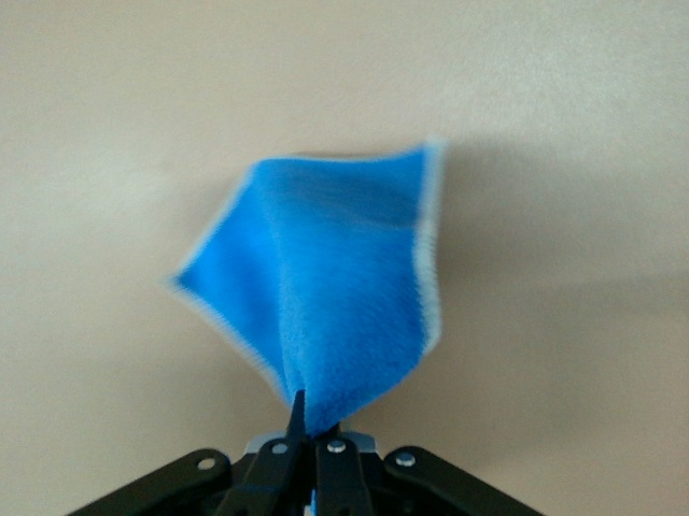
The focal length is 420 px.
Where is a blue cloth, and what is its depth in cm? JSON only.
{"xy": [314, 269], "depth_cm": 14.8}
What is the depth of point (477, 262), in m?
0.260
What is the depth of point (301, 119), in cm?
26.3
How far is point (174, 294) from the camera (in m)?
0.322
